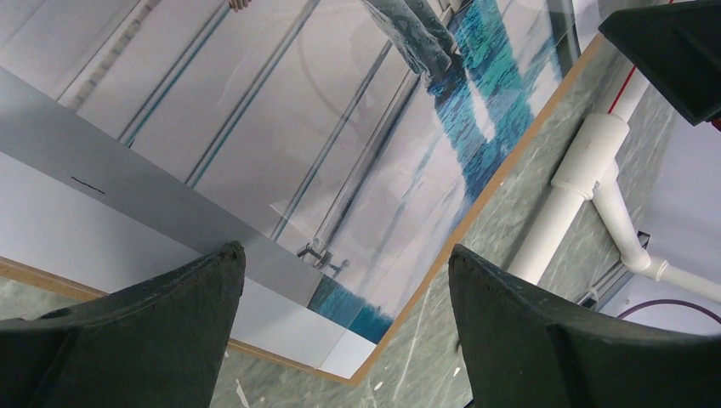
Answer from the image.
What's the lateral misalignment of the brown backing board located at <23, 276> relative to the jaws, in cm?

9.7 cm left

